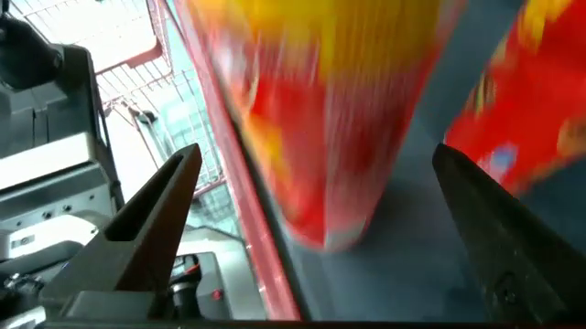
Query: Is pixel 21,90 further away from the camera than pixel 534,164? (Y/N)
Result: Y.
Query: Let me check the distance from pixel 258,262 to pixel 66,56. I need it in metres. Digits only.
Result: 0.503
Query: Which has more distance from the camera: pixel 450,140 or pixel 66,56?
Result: pixel 66,56
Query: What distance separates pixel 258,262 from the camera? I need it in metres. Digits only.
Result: 0.216
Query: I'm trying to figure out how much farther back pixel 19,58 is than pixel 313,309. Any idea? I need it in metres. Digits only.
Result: 0.239
